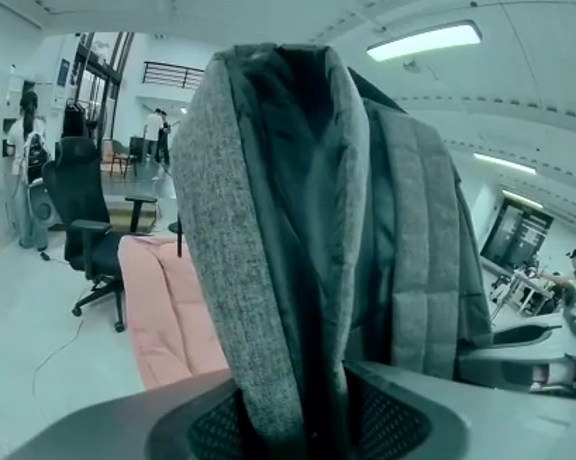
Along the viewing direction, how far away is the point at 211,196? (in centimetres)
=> 7.8 cm
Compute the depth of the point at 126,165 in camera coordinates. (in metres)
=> 3.932 m
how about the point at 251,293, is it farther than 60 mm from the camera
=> yes
